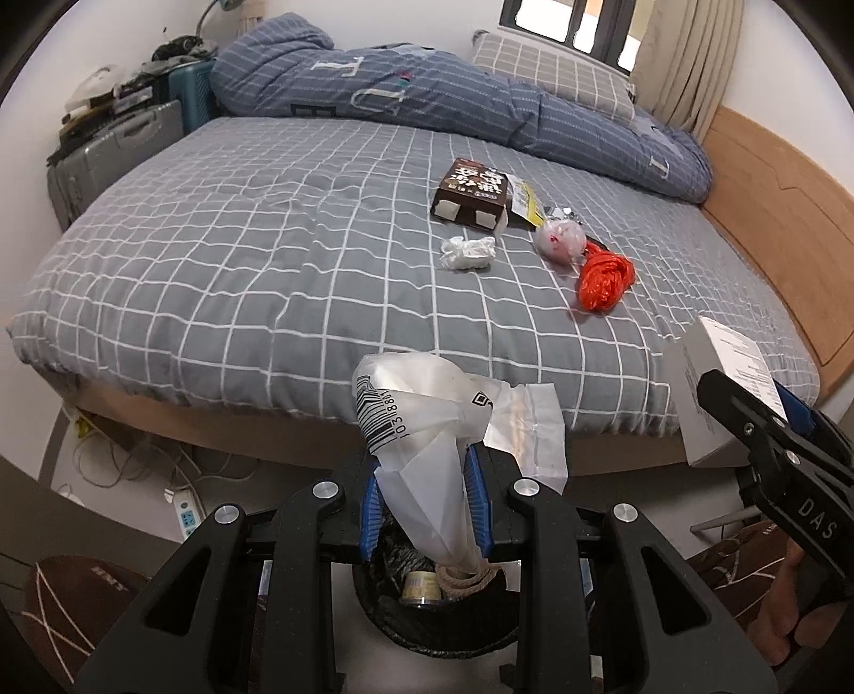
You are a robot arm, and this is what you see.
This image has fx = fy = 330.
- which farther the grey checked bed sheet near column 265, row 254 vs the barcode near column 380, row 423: grey checked bed sheet
